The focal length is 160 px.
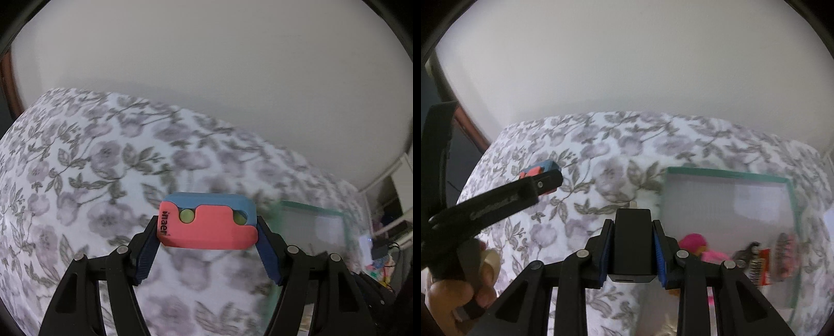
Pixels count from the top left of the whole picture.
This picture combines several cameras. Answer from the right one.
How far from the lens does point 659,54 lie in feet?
0.842

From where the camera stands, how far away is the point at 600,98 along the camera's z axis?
39.3 centimetres

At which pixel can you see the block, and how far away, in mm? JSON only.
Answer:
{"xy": [537, 169], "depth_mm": 156}

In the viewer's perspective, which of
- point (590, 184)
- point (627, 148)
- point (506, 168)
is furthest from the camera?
point (506, 168)

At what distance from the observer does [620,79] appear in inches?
13.16

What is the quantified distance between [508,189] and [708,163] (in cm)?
27.9

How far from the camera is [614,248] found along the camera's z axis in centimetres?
9.1

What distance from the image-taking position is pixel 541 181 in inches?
4.93

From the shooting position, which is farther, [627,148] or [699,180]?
[627,148]

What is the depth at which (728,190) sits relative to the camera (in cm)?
21.6

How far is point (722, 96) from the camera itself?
0.277 meters

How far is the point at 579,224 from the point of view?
0.241 metres

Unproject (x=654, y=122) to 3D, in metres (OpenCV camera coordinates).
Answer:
(0.055, -0.133, 0.338)

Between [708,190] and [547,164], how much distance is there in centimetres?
22.4

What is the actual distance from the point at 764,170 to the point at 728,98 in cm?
17.7

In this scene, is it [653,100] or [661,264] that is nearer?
[661,264]

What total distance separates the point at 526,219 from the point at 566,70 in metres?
0.402

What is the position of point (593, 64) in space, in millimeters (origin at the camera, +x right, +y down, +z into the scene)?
(-96, -300, 317)
